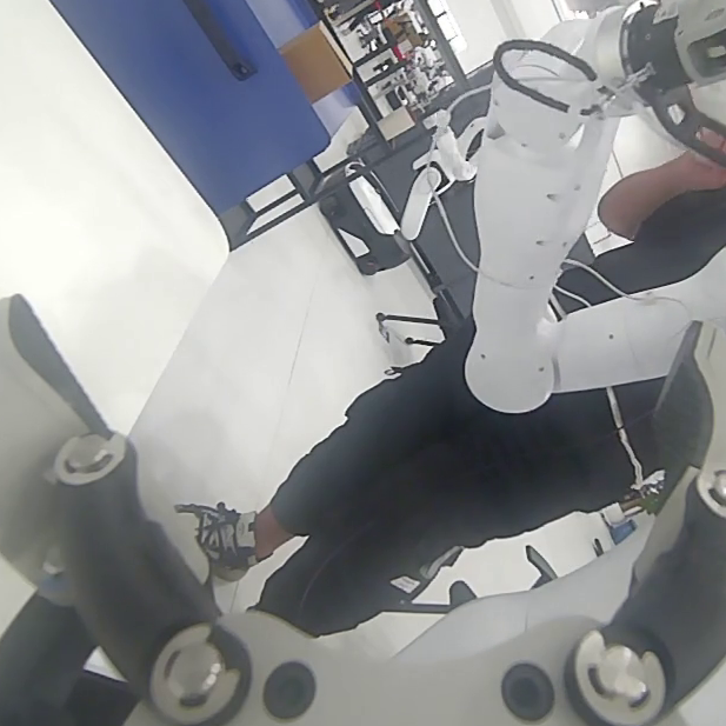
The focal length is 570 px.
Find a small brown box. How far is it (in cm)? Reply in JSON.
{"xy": [313, 53], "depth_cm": 79.0}
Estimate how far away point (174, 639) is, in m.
0.062
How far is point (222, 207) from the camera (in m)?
0.828
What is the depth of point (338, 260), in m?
3.441
